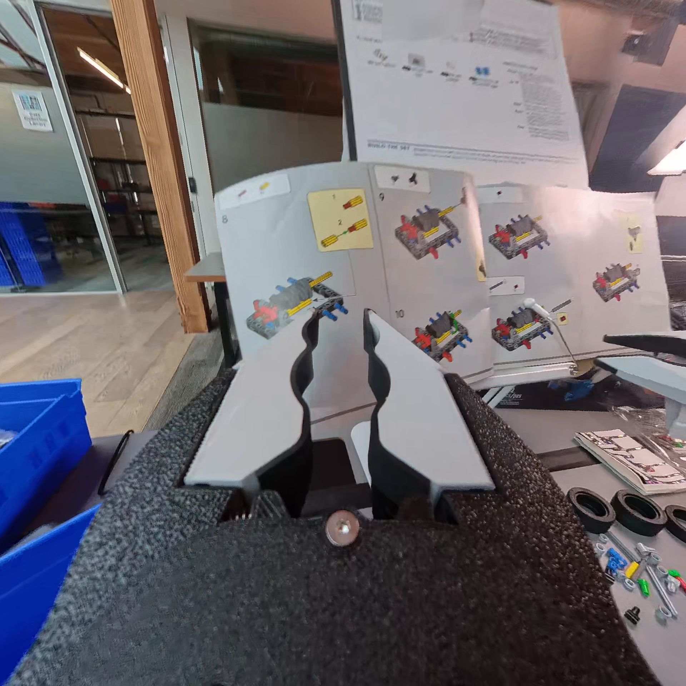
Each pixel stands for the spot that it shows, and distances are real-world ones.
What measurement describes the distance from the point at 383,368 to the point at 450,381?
0.071 feet

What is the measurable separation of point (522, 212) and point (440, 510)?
1.105 ft

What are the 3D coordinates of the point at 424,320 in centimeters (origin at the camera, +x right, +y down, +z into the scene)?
(7.1, -2.0, 25.2)

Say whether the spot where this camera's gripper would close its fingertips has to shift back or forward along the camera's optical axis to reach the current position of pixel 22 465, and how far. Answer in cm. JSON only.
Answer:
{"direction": "forward", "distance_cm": 14.0}

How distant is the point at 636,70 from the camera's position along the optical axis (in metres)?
3.33

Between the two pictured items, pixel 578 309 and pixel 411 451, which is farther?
pixel 578 309

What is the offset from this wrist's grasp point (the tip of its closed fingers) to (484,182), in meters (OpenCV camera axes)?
(0.150, -0.155, 0.152)

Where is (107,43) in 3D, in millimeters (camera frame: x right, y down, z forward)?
(-2235, -2842, 2734)

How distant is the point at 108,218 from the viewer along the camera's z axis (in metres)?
3.32

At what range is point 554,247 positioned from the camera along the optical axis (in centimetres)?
30.9

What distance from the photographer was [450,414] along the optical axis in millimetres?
80

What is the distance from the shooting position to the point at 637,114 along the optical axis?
355.7 centimetres

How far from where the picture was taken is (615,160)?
280.7 centimetres

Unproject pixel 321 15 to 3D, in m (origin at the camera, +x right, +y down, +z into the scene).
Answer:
(-0.195, -3.013, 2.645)

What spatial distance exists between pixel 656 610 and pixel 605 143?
4.83m

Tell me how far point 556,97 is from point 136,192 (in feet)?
14.51

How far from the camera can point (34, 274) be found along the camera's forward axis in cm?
342.9

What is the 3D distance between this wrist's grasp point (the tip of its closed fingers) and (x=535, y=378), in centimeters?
25.1

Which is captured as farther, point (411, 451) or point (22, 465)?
point (22, 465)

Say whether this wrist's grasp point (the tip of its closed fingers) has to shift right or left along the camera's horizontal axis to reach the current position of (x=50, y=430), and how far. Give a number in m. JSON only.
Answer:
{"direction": "left", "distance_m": 0.334}

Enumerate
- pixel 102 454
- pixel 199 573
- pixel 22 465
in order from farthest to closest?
pixel 102 454 > pixel 22 465 > pixel 199 573

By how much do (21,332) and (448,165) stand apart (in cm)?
332.8

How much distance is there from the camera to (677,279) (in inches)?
16.05

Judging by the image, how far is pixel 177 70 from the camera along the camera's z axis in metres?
2.63

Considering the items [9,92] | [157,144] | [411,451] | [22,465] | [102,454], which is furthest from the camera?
[9,92]

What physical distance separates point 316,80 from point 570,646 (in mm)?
4199

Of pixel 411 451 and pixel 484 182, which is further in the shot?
pixel 484 182
